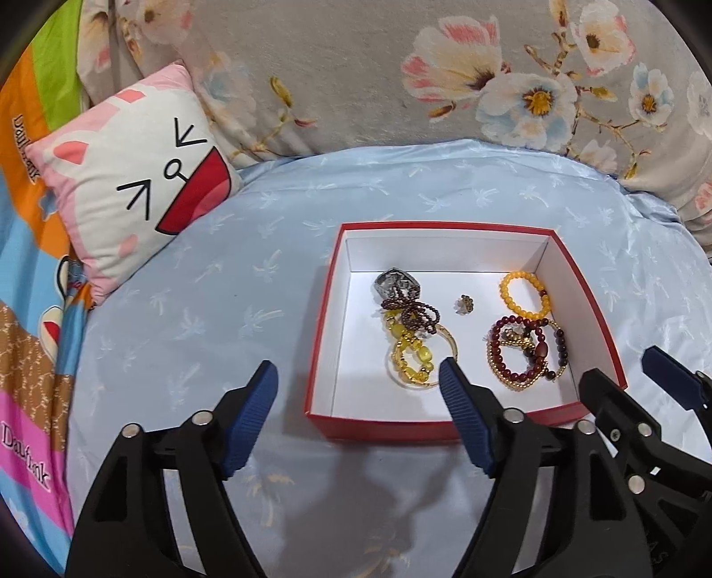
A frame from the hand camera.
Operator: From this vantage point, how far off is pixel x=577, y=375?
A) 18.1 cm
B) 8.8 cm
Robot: A
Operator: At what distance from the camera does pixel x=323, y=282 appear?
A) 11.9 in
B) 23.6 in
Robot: A
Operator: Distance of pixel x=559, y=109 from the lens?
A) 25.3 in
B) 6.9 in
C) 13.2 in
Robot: C
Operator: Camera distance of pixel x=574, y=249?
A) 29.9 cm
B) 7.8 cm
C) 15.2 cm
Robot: A
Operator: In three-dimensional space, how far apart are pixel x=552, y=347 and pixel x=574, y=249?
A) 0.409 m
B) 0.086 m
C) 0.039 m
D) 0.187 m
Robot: D
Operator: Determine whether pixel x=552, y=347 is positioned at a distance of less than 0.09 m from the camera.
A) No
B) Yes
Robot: A
